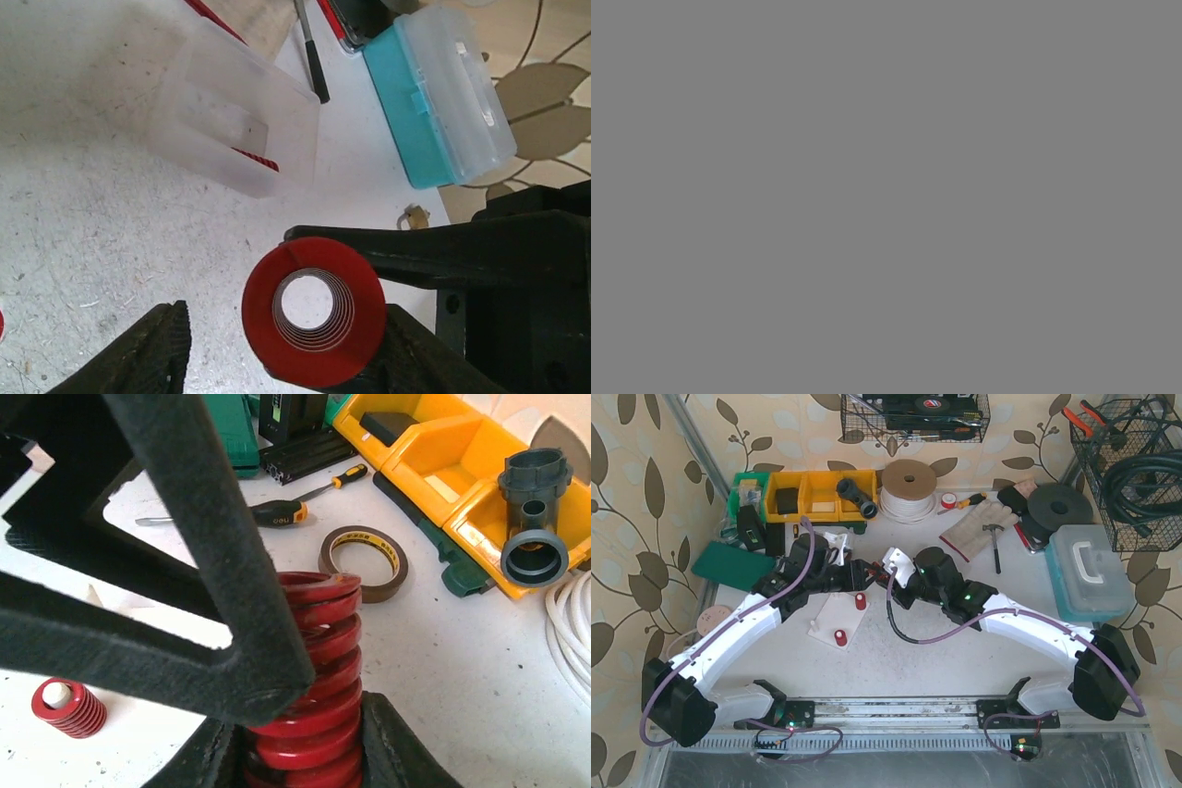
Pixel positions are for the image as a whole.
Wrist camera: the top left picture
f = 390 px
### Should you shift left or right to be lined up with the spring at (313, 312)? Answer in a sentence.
To grasp the spring at (313, 312), the jaws have to slide right.

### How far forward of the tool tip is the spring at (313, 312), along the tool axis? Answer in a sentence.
Measured along the approach axis, the fingertips are short of the spring at (313, 312) by 24.4 centimetres.

